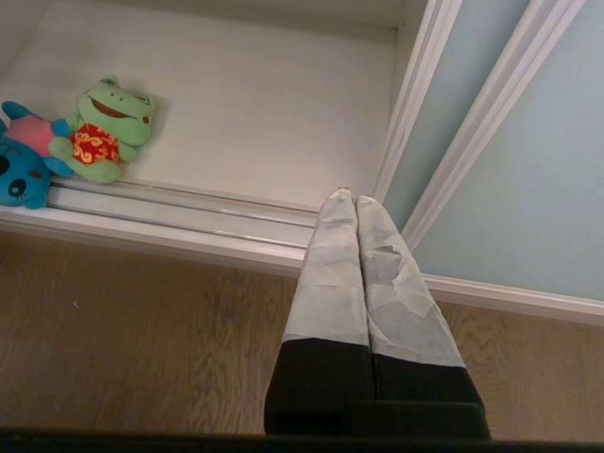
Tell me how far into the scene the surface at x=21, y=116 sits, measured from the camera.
Approx. 28.2 inches.

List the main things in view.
Frog plush, blue and pink plush, white cabinet floor, track, pale blue sliding panels, wood-look floor, gripper fingers.

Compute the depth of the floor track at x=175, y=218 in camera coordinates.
Approx. 29.5 inches.

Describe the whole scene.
Two plush toys, a green frog and a blue and pink one, lie at the left of a white cabinet or closet floor, by its front track. Pale blue sliding panels with white frames stand at the right, and a wood-look floor runs along the front. The gripper's two fingers, wrapped in whitish tape, reach in from the bottom.

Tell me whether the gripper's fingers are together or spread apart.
The fingers are together, closed or nearly so.

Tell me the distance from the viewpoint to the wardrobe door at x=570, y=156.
Approx. 14.4 inches.

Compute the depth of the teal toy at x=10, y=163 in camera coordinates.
Approx. 27.0 inches.

